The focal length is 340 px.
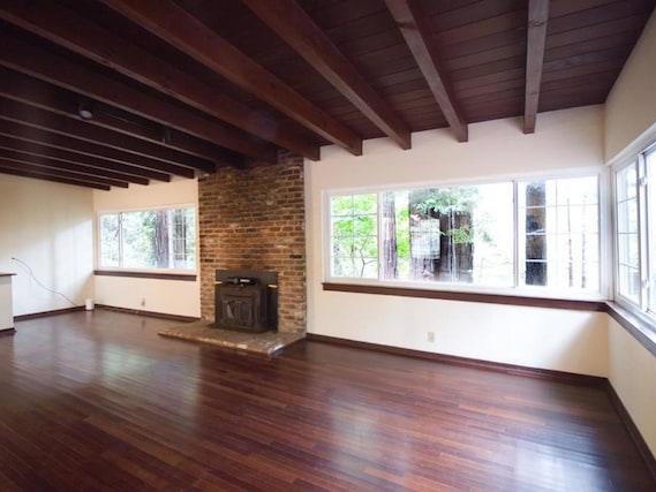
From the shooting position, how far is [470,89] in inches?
114

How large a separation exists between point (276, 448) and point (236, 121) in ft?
8.62

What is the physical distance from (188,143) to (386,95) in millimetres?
2401

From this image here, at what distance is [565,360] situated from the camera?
3.32 m

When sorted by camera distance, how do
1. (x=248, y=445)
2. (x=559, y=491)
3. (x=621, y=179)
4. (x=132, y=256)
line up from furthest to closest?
(x=132, y=256) > (x=621, y=179) > (x=248, y=445) > (x=559, y=491)

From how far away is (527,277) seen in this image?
3.57 m

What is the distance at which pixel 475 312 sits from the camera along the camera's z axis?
370 centimetres

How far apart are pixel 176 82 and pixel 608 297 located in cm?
406

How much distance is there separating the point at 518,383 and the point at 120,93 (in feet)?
14.0

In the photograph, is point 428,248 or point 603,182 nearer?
point 603,182

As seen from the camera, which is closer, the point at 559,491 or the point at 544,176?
the point at 559,491

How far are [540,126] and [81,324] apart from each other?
6804 millimetres

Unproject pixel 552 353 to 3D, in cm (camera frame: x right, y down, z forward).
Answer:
(212, 102, 337)

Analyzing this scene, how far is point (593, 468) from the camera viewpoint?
6.84ft

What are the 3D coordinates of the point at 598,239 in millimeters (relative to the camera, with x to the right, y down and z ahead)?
(2478, -64, 3282)

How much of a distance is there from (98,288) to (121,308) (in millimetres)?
797

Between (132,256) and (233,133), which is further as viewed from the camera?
(132,256)

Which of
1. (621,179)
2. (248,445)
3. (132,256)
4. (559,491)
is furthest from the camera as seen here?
(132,256)

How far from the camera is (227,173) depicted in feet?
16.8

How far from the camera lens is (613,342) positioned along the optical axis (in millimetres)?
2990

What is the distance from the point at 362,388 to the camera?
309cm

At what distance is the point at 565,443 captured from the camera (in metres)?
2.32

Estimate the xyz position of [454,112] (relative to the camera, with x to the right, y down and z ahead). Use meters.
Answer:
(1.10, -1.17, 3.06)
